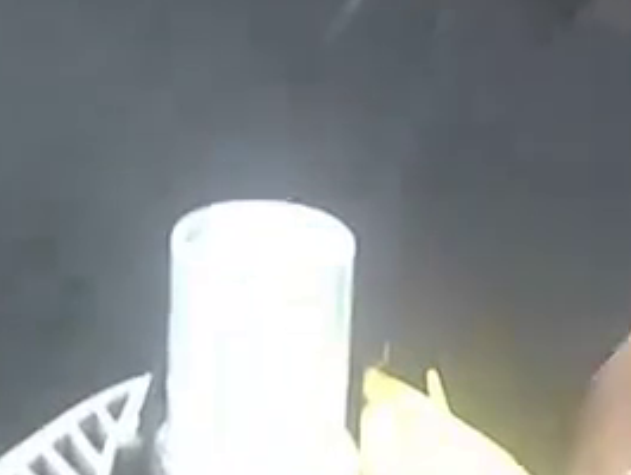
Is pixel x=347, y=198 or is pixel x=300, y=428 the farther one from the camera?
=> pixel x=347, y=198
what depth is pixel x=563, y=409 at
(Unit: m) Just the number.
=> 0.395
How far is pixel x=432, y=91 away from pixel x=477, y=181, in m? Just the number.
=> 0.045
need distance pixel x=563, y=409 to pixel x=347, y=198
(Unit: m) Just the number.
=> 0.114
Where along the depth axis is pixel x=477, y=181, counting from the camera, in m? Just the number.
=> 0.434
How far away does pixel x=558, y=409 sit from the point where this was shot, in m? Just the number.
=> 0.395
Checking: how far is pixel x=603, y=352 from my camera right now, in m? Just the number.
=> 0.406
